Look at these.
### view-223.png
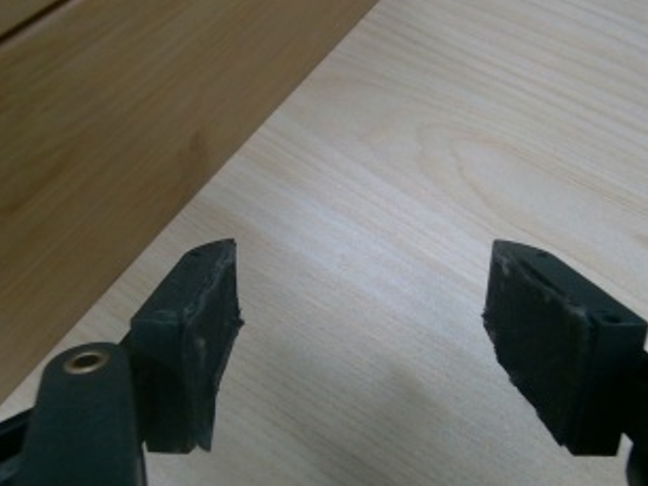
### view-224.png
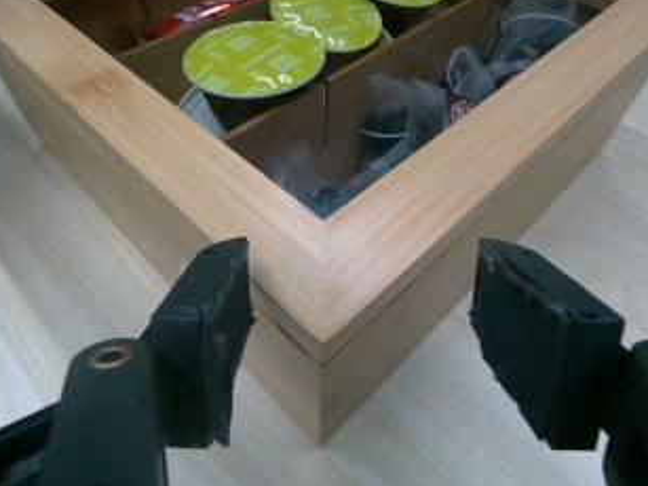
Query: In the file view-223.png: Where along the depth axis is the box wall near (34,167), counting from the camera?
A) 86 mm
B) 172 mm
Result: A
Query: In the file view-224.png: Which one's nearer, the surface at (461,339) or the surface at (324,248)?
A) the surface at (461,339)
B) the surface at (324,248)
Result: B
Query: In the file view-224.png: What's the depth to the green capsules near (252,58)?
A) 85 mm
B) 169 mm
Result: B
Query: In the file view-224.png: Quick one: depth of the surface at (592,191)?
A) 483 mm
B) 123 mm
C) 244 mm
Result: C
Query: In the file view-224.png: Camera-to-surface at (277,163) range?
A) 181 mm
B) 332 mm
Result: A
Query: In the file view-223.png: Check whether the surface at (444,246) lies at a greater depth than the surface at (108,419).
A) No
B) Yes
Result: B
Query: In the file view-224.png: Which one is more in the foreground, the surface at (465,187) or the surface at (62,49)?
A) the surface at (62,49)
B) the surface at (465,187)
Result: B
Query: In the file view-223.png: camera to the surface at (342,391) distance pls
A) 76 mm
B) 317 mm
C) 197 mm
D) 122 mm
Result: D
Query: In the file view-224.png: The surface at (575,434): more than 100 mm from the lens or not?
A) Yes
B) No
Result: B
